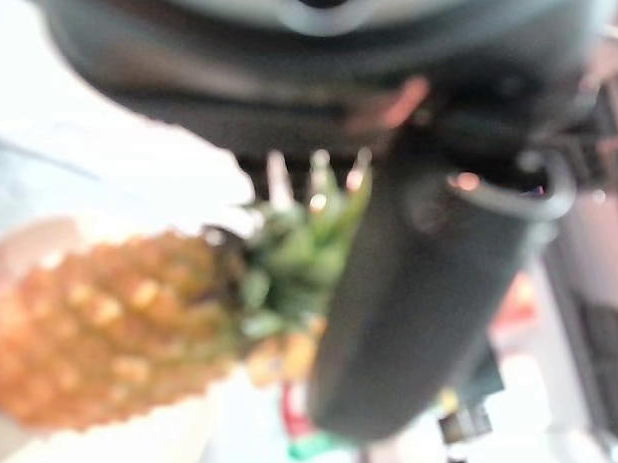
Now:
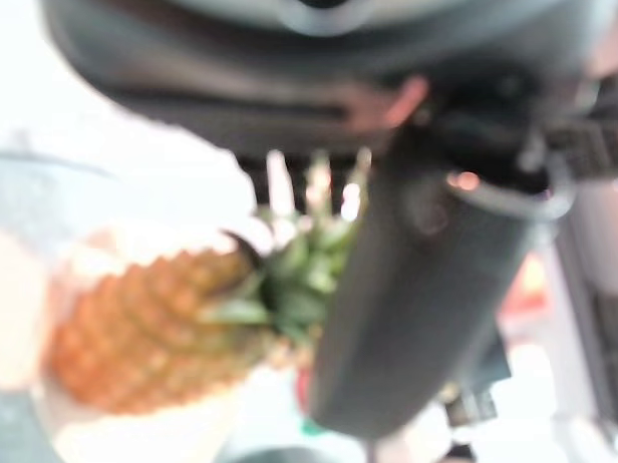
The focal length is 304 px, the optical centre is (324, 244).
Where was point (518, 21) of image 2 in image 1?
on the gripper
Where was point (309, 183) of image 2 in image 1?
moved
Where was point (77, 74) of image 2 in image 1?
on the gripper
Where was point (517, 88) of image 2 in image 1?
on the gripper
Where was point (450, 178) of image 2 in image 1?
on the gripper
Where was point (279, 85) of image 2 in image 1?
on the gripper
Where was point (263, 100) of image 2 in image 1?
on the gripper
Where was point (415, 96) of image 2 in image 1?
on the gripper
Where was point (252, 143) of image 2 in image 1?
on the gripper
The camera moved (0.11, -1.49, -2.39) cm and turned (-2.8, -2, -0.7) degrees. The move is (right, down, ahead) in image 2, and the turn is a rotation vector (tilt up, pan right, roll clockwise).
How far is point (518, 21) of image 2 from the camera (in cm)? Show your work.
Same point in image 1: it moves with the camera, so can't triangulate
Depth ≈ 4.9 cm
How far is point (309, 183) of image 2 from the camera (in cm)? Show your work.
Same point in image 1: it moved, so can't triangulate
Depth ≈ 12.4 cm
